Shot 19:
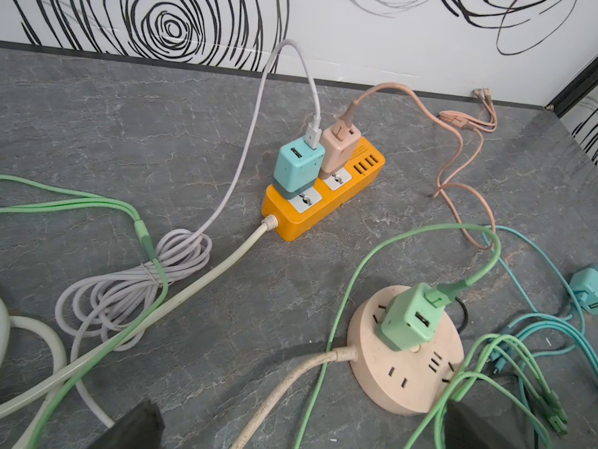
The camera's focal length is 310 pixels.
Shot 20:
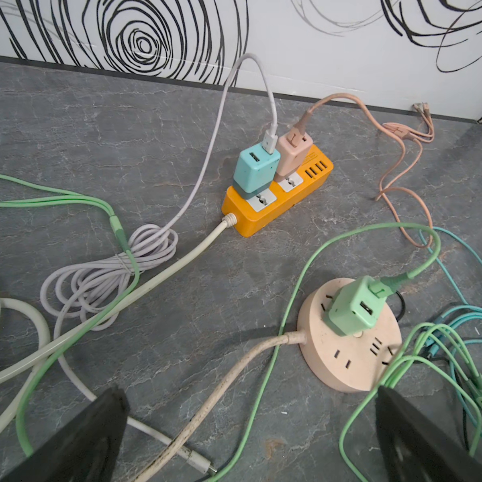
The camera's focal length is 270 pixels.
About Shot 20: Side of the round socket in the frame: right.
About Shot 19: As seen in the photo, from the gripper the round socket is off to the right.
